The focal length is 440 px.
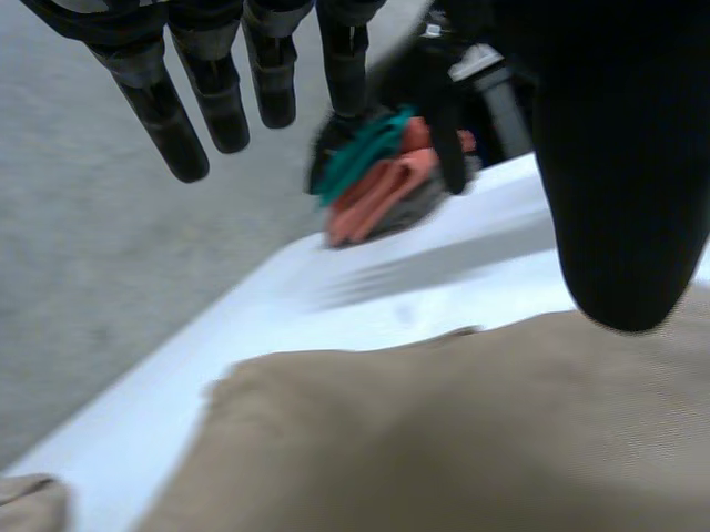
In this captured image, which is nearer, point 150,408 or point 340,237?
point 150,408

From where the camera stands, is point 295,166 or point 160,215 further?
point 295,166

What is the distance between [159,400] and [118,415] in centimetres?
7.7

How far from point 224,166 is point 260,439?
0.741 metres

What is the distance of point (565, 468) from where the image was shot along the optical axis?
0.551 feet

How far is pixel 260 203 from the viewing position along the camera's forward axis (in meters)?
0.962

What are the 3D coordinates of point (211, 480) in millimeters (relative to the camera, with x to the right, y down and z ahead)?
(-87, 127, 259)

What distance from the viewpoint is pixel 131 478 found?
0.366 meters

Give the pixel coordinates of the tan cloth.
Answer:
(444, 443)

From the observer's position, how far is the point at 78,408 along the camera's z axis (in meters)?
0.618

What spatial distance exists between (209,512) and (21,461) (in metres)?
0.484

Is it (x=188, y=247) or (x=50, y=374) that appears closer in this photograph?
(x=50, y=374)

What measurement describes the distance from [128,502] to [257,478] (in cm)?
16.6

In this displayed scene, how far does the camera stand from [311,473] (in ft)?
0.747

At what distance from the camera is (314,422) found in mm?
264

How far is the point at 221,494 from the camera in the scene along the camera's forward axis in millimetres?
242

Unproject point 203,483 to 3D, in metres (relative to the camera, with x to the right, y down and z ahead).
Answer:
(-0.092, 0.129, 0.260)

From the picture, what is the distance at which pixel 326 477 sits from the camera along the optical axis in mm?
221
